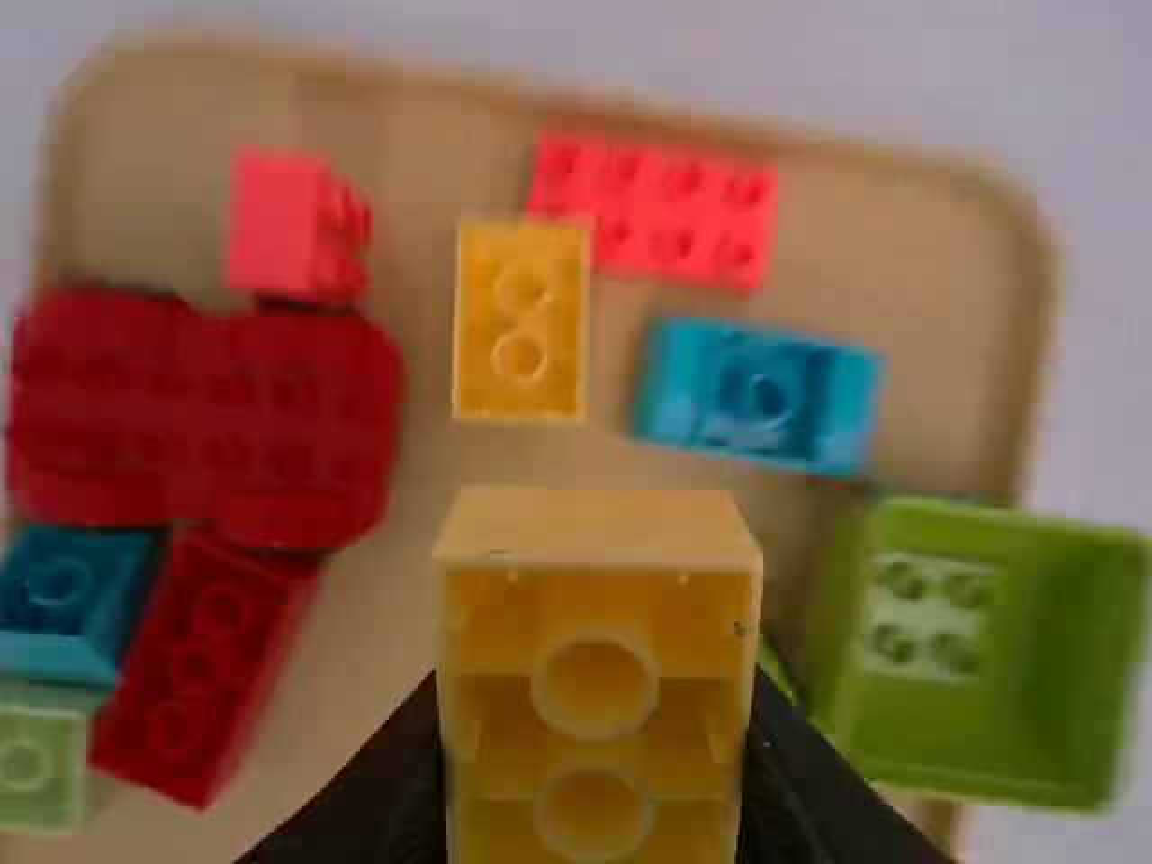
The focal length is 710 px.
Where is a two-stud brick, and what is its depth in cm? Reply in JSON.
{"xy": [522, 324], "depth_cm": 17.3}
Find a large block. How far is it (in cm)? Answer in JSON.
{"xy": [598, 535], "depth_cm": 7.5}
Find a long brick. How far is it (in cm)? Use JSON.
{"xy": [657, 207], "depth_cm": 18.4}
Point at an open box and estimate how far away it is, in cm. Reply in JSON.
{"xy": [981, 648], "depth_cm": 17.5}
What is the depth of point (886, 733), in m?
0.17
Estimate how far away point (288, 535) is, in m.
0.16
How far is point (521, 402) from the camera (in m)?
0.17
